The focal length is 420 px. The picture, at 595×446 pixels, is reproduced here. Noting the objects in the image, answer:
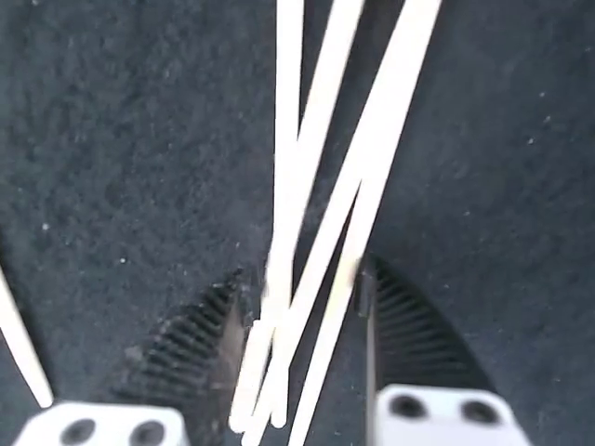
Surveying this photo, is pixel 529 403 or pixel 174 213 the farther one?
pixel 529 403

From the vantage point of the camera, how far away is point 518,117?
114 millimetres

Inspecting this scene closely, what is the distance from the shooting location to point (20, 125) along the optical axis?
0.115 metres

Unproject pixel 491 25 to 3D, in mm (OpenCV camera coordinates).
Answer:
(49, -48, 105)

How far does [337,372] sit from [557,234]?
0.278ft

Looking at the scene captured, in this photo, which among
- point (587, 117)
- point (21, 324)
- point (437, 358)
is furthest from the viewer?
point (21, 324)

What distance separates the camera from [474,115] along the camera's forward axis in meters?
0.114

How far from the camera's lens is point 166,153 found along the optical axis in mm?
118

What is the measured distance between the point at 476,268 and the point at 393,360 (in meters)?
0.059

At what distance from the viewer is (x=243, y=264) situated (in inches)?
5.22

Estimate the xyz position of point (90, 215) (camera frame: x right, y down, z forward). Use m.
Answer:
(-0.060, -0.001, 0.126)

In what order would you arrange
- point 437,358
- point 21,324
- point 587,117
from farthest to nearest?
1. point 21,324
2. point 587,117
3. point 437,358

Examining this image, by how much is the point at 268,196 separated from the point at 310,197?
1.3 centimetres

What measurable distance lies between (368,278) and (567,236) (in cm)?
6.5

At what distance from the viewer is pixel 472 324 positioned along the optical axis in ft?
0.466

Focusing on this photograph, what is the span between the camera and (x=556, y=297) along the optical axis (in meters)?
0.138

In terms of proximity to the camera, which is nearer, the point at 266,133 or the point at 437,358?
the point at 437,358

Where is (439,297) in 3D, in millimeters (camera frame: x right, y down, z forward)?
(48, 26, 138)

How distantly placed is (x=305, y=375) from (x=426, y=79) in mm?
108

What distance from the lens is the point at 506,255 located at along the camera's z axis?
0.432ft

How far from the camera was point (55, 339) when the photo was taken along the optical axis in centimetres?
14.5

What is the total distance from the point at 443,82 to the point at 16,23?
0.357 ft

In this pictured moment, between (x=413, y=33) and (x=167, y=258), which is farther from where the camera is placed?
(x=167, y=258)
